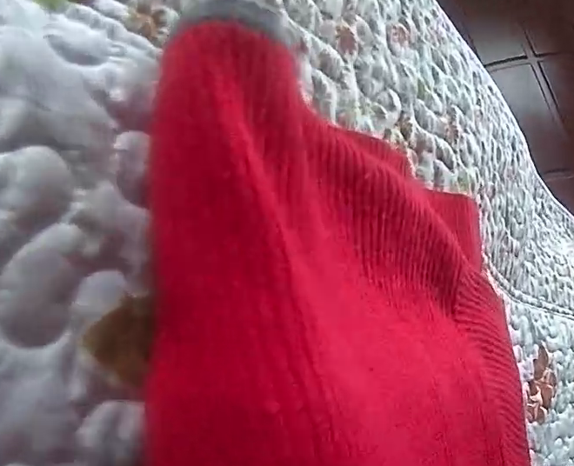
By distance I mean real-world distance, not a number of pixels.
How far is pixel (36, 102) away from pixel (176, 7)? Tell me briefly.
=> 5.2 cm or so.
depth of pixel (20, 69)
Tell me briefly.
=> Depth: 9.7 cm.
Distance of pixel (36, 102) from the lens? Tell me briefly.
=> Maybe 9.9 cm.
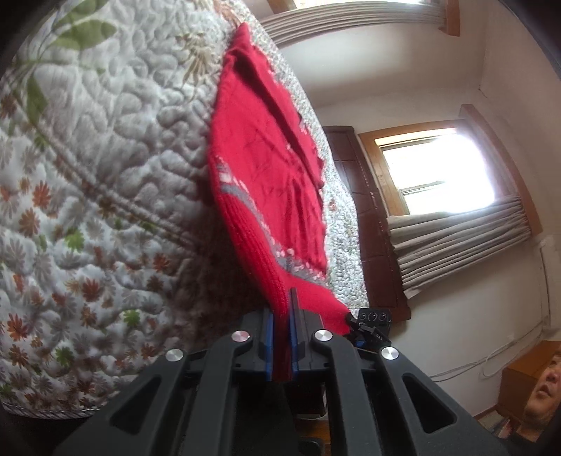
How far is pixel (314, 98) away from pixel (257, 197)? Tell me briefly.
=> 236.0 cm or so.
depth of pixel (314, 98)
Tell me briefly.
=> Depth: 201.2 cm.
Distance of pixel (457, 302) from the lens? Tell me briefly.
=> Maybe 116.0 cm.
